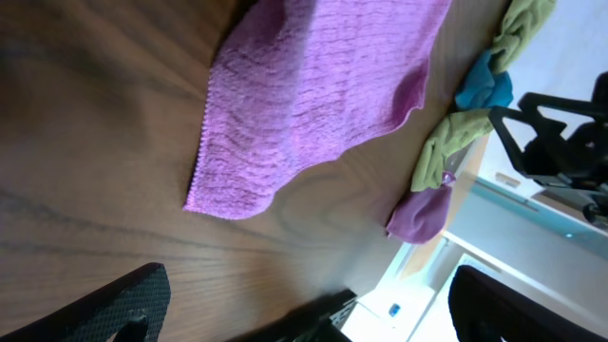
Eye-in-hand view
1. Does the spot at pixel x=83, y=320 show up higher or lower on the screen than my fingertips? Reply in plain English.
In the frame, the spot at pixel x=83, y=320 appears lower than the fingertips.
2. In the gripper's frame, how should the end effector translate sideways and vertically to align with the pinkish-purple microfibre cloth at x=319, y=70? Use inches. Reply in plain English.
It's 0.4 inches right and 1.7 inches up.
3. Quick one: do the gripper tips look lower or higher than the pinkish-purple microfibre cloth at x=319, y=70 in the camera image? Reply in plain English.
The gripper tips are lower in the camera image.
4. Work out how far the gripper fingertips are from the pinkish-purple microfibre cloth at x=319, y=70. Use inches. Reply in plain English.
I estimate 5.8 inches.
